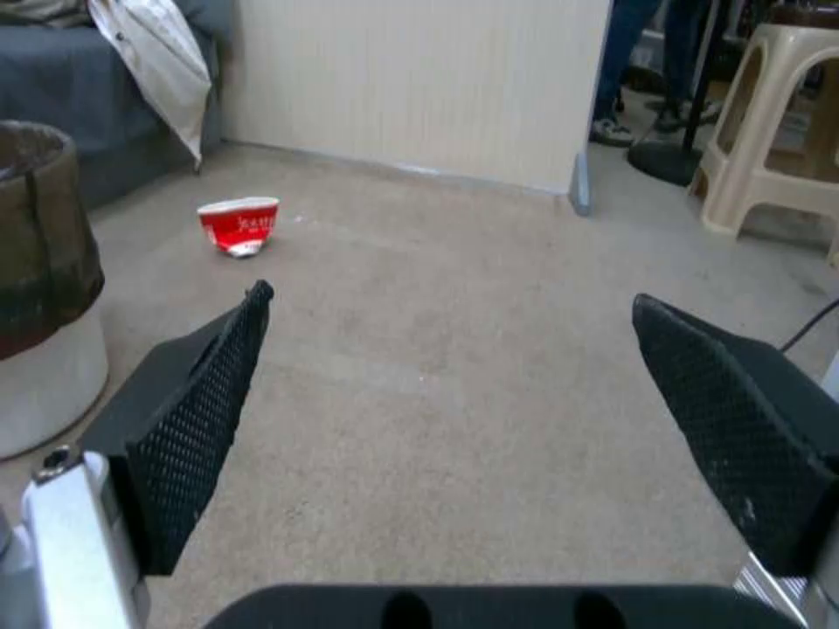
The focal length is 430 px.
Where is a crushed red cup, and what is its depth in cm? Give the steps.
Pixel: (237, 225)
Endpoints: (206, 233), (273, 223)
Apparent size = √((273 − 206)² + (233 − 223)²) = 68 px
Real size ≈ 13.2 cm
Distance = focal length × real size / apparent size = 430 × 13.2 / 68 = 83.5 cm
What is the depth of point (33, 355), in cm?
48.3
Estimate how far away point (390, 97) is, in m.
1.319
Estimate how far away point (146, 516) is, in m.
0.068
